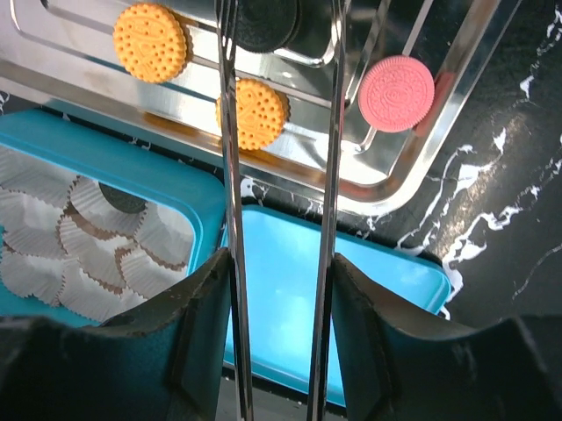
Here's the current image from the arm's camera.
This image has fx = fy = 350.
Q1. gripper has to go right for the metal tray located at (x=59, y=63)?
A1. No.

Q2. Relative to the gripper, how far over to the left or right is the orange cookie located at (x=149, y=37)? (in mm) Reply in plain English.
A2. With respect to the gripper tips, the lateral displacement of the orange cookie located at (x=149, y=37) is 83 millimetres to the left.

